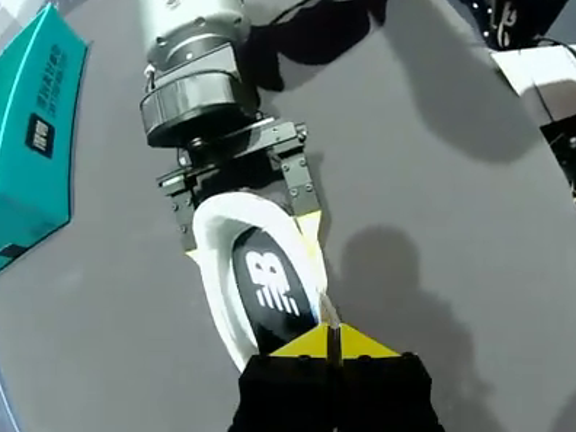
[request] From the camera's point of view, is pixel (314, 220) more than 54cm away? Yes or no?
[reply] no
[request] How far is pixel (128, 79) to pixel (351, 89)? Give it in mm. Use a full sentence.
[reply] The distance separating pixel (128, 79) and pixel (351, 89) is roughly 333mm.
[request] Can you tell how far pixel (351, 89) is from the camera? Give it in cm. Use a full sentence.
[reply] Pixel (351, 89) sits 31.9cm from the camera.
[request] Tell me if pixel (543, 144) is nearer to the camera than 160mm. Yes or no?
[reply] no
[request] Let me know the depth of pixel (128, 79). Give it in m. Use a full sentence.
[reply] Pixel (128, 79) sits 0.392m from the camera.
